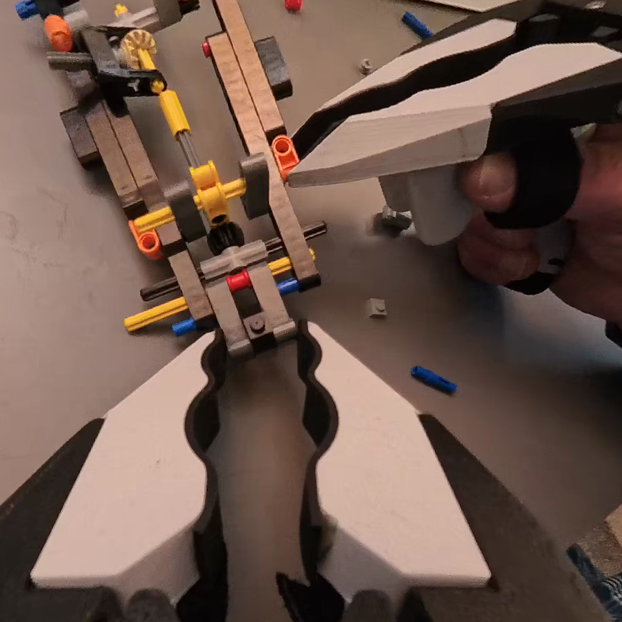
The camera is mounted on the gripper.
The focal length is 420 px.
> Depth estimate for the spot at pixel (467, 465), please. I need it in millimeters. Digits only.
81
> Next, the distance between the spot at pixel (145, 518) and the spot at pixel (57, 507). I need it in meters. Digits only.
0.016
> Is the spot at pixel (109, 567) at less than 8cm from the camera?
yes
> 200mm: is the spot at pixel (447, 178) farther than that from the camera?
no
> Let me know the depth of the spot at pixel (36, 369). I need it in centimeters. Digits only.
12.6
